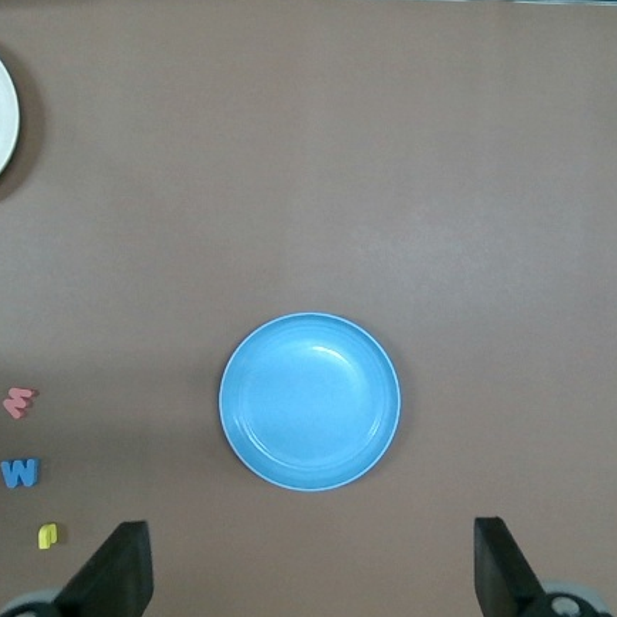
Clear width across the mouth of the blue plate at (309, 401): 18.5 centimetres
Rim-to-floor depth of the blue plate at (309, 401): 1.5 centimetres
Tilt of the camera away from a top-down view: 3 degrees
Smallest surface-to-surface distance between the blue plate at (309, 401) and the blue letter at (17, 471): 21.9 centimetres
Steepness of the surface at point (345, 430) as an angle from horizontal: 2 degrees
